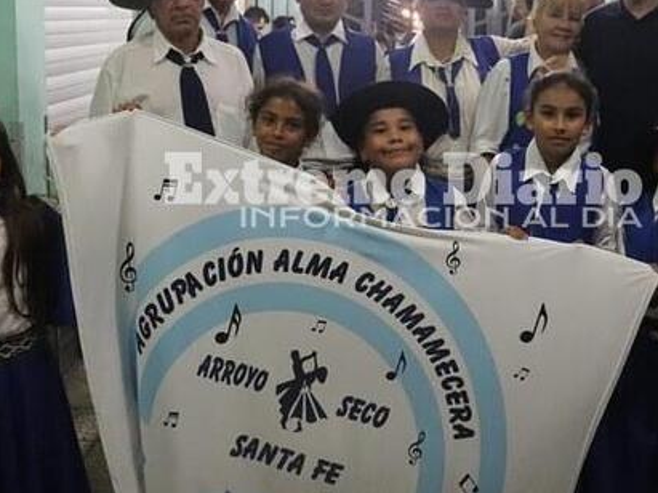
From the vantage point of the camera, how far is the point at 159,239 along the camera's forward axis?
7.55 feet

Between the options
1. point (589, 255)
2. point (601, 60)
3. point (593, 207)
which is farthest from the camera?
point (601, 60)

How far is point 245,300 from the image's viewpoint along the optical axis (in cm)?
227

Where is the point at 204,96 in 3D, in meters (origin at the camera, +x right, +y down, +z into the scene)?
(-0.36, -0.44, 3.05)

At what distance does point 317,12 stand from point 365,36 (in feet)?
0.65

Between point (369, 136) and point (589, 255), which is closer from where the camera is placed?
point (589, 255)

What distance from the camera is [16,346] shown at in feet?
7.73

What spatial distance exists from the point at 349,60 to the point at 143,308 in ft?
4.40

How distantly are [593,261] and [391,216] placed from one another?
0.54 meters

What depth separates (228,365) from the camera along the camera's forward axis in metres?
2.30

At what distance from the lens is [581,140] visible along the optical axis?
265 cm

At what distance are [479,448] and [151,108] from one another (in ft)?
4.69

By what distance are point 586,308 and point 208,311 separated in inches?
31.8

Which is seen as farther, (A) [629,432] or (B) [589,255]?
(A) [629,432]

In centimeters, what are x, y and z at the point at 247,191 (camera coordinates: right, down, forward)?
(-18, -12, 227)

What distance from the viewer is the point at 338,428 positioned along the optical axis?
2.28 m

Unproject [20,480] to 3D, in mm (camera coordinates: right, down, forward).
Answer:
(-680, 517, 2395)

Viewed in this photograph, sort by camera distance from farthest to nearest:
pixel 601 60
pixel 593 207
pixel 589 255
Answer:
pixel 601 60 > pixel 593 207 > pixel 589 255

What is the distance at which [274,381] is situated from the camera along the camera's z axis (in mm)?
2290

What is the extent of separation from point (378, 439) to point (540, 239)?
23.9 inches

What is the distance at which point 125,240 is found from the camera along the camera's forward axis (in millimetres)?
2327

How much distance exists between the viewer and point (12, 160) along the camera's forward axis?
236cm

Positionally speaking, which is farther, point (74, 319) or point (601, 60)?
point (601, 60)
